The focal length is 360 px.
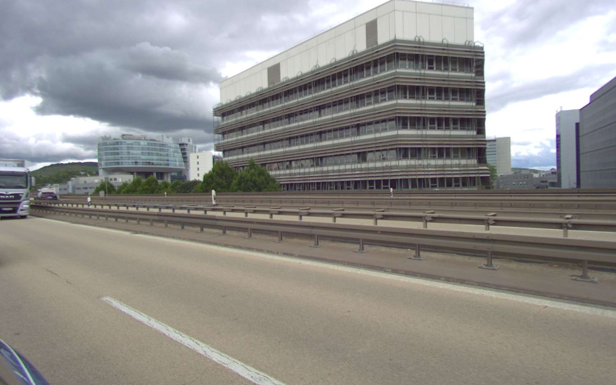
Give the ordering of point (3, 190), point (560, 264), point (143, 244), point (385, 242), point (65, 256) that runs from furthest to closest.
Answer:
point (3, 190) > point (143, 244) > point (65, 256) > point (385, 242) > point (560, 264)

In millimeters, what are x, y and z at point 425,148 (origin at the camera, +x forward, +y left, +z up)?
(50090, -16531, 6045)

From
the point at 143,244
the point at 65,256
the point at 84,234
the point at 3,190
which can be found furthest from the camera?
the point at 3,190

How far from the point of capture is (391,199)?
2318 cm

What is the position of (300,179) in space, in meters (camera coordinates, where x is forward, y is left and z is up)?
(64.02, 1.35, 2.21)

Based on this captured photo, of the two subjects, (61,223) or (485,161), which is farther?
(485,161)

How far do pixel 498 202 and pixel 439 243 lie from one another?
14.8 metres

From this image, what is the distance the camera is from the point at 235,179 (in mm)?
52903

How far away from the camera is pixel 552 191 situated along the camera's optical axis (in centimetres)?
1839

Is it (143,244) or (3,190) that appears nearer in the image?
(143,244)

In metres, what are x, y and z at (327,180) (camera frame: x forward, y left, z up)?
(58.84, -3.26, 1.90)

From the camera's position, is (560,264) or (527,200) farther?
(527,200)

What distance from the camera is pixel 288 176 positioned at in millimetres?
67057

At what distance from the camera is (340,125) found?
57.0 meters

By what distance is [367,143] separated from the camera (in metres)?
52.6

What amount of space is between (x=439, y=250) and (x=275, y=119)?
218ft

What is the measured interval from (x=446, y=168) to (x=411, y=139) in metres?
6.82

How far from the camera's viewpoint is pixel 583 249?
507 cm

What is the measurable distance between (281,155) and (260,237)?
5819 cm

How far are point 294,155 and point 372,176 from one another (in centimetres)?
1995

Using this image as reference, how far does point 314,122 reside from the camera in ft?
200

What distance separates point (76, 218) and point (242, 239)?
16972mm

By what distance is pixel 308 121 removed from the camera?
63982mm
